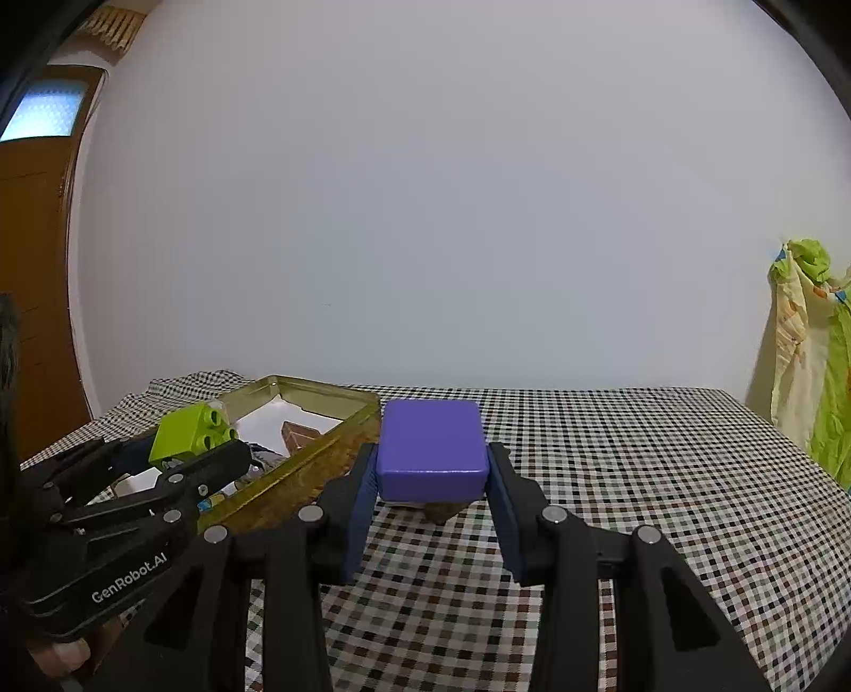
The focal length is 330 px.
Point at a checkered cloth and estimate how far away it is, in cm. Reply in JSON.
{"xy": [432, 614], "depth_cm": 16.7}
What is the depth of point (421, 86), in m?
0.410
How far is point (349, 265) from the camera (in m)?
0.549
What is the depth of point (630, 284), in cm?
45.7
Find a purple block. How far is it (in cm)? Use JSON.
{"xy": [432, 450], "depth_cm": 11.6}
